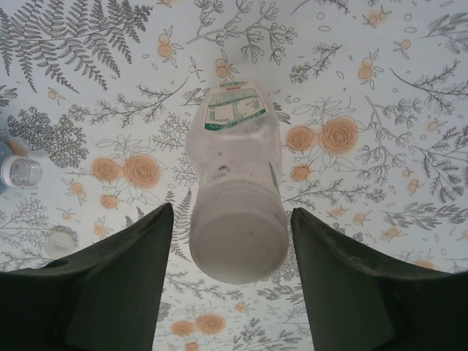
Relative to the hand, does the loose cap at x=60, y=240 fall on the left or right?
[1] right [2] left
[2]
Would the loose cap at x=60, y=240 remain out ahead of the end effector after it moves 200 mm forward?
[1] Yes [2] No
[2]
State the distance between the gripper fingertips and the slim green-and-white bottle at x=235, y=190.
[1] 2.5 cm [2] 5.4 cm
[1]
